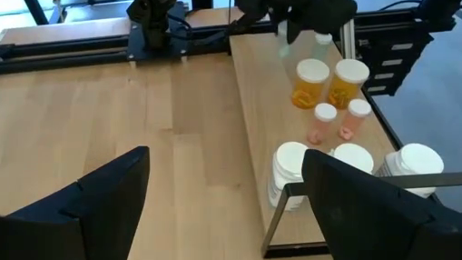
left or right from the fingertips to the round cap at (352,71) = right
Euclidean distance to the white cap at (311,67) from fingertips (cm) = 35.6
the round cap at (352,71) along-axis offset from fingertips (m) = 0.313
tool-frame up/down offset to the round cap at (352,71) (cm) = down by 3.3
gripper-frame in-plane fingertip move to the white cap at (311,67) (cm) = right by 14.9 and down by 3.0
